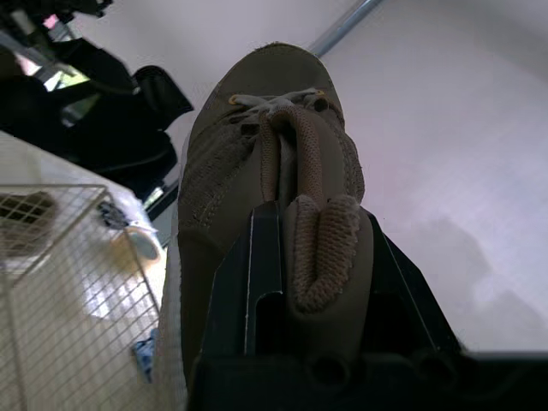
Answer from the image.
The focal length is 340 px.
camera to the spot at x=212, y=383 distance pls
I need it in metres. 0.049 metres
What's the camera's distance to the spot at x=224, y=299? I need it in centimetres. 6.2 centimetres
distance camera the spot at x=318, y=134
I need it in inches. 4.0 inches
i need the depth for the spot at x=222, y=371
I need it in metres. 0.050 metres
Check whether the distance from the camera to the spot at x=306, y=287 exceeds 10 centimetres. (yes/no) No
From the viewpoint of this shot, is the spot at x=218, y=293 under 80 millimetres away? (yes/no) Yes
